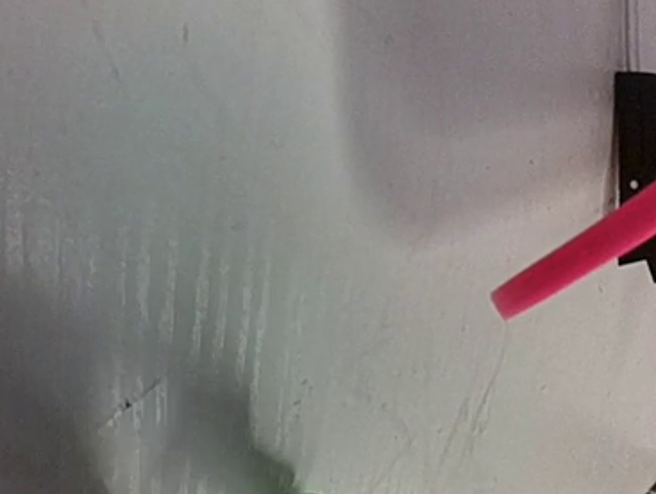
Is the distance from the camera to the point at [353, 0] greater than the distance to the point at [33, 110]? Yes.
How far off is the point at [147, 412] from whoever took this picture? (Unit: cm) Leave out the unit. 9.7
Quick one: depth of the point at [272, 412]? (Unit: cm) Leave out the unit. 11.7
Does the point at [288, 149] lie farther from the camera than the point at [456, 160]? No.
